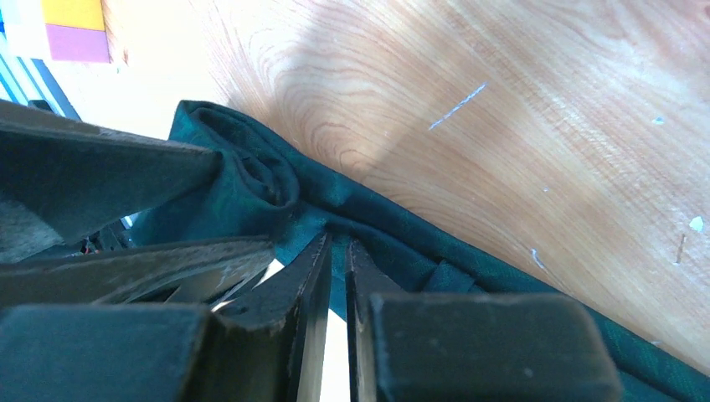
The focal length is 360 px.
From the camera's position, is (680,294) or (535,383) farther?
(680,294)

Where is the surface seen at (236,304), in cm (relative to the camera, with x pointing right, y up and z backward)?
(-2.5, -2.3, -7.9)

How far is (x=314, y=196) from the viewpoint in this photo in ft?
0.490

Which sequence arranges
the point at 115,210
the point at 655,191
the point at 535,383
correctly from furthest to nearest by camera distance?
the point at 115,210 > the point at 655,191 > the point at 535,383

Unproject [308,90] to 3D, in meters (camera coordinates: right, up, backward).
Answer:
(-0.018, 0.045, -0.151)

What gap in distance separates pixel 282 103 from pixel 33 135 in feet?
0.296

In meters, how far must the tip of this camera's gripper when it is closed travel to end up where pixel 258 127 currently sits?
0.064

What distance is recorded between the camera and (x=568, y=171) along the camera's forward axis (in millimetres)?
105

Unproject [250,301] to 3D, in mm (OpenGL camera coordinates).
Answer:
(-22, -23, -80)

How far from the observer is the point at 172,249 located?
90 millimetres

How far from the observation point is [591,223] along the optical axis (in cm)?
10.5

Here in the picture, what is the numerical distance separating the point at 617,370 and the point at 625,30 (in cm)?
9.5

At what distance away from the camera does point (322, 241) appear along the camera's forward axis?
0.137 meters

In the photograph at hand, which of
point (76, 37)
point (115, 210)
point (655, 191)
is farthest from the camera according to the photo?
point (76, 37)

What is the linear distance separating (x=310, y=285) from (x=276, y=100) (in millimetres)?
97

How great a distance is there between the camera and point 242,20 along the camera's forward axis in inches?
6.34

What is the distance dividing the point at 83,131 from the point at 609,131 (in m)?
0.147

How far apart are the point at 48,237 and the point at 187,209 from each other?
4.2cm

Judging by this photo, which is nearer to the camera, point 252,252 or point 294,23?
point 252,252

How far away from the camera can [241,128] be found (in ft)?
0.535

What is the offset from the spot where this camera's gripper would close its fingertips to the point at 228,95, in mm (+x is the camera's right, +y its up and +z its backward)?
(-55, 69, -29)

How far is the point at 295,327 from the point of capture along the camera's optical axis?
0.241 feet

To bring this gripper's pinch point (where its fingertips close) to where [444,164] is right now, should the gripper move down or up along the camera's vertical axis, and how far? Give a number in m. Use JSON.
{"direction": "up", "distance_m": 0.030}

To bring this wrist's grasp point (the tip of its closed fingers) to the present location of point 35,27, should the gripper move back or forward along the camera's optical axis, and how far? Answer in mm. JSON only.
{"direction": "forward", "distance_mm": 58}

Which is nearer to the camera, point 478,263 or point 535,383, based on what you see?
point 535,383

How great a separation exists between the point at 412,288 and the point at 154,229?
99 millimetres

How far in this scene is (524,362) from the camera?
0.099 ft
